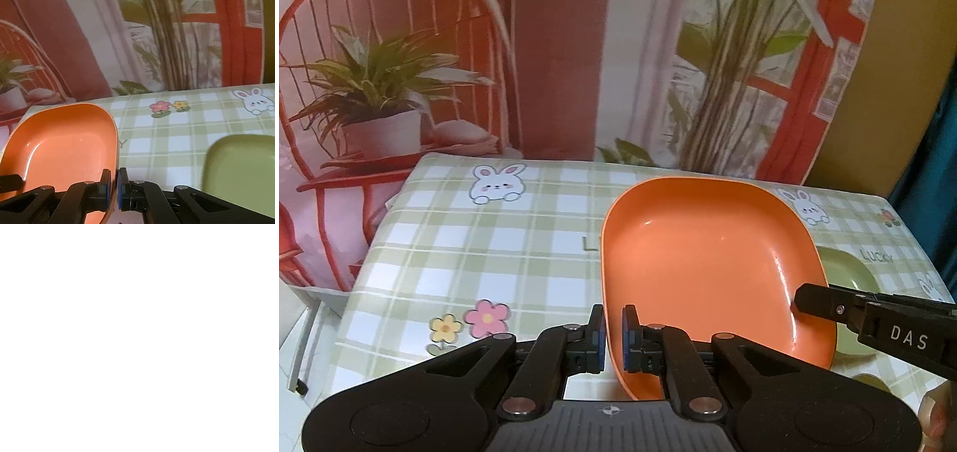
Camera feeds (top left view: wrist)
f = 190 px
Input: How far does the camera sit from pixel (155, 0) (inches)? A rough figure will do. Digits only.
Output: 14
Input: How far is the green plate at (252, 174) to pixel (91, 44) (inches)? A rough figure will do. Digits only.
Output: 16
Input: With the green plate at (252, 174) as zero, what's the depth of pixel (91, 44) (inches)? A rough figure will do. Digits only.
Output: 7
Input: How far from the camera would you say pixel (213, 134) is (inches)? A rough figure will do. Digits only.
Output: 13
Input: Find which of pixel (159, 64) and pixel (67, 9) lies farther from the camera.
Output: pixel (159, 64)
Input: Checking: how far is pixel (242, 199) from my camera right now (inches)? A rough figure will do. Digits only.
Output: 9
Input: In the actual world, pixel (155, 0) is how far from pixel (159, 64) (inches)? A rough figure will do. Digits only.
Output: 6
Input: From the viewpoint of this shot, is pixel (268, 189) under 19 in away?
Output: Yes.
